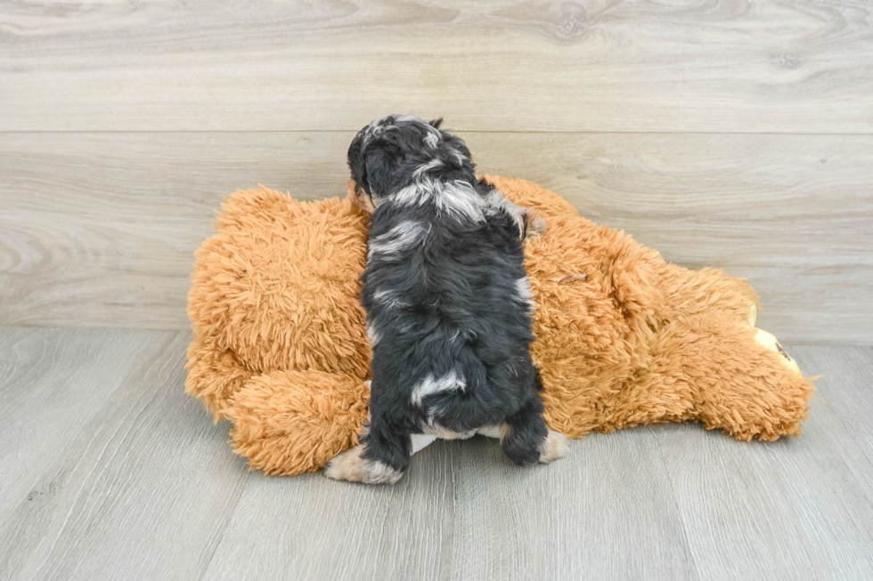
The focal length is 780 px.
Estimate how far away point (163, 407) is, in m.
0.694
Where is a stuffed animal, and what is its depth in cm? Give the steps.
Pixel: (577, 351)
Edge pixels: (190, 315), (795, 364)
Size in the image = sqrt((795 - 190)^2 + (364 - 315)^2) = 607 px
Real size ≈ 48.6 cm
Distance from the camera = focal length * real size / size in the image = 780 * 48.6 / 607 = 62.5 cm
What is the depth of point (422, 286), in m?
0.558
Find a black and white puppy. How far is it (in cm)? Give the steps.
Pixel: (443, 304)
Edge pixels: (421, 120), (459, 435)
Size in the image = sqrt((459 - 421)^2 + (435 - 120)^2) = 317 px
Real size ≈ 23.2 cm
Distance from the camera = focal length * real size / size in the image = 780 * 23.2 / 317 = 57.1 cm
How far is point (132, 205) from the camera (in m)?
0.748
